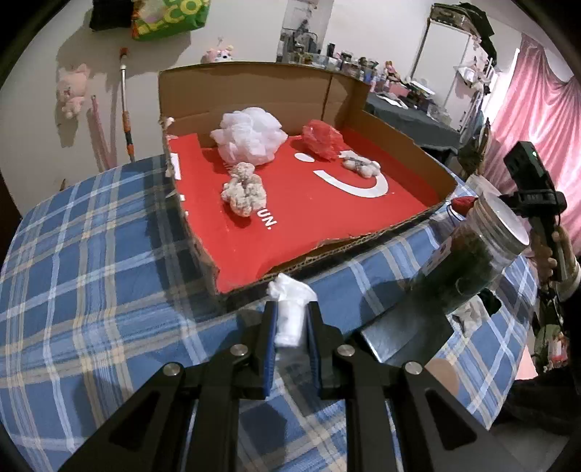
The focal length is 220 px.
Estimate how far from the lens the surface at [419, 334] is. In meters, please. Approx. 0.105 m
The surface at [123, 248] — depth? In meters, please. Approx. 0.175 m
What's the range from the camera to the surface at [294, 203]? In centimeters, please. Approx. 24.8 cm
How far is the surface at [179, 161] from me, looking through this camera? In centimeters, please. Approx. 22.6 cm
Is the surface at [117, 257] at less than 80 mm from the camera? No
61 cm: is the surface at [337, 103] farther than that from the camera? No
